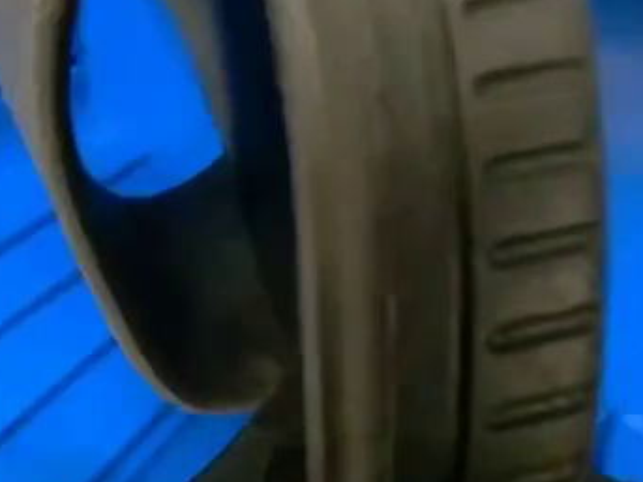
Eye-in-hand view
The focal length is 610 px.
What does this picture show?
It shows a blurry close-up of a brownish object that looks like a sandal with a ridged sole, against a bright blue background with dark lines.

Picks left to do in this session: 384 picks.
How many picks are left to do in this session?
There are 384 picks left to do.

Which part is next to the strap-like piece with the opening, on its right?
The thick, ridged sole

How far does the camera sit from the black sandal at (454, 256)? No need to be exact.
Around 2 inches.

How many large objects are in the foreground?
Just one

